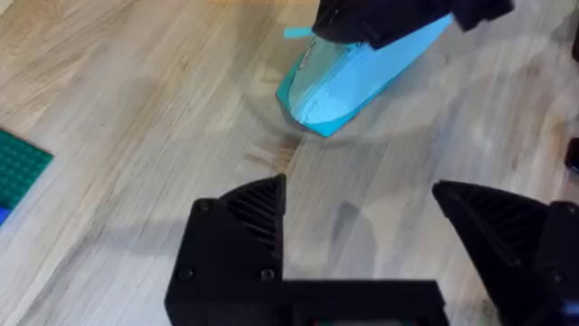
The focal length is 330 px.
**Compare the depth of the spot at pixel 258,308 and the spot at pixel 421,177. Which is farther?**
spot at pixel 421,177

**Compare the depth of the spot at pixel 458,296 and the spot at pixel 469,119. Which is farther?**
spot at pixel 469,119

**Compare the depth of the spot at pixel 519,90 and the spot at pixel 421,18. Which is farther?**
spot at pixel 519,90

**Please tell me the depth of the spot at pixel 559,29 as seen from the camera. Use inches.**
19.1

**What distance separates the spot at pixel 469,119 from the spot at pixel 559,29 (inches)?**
9.2

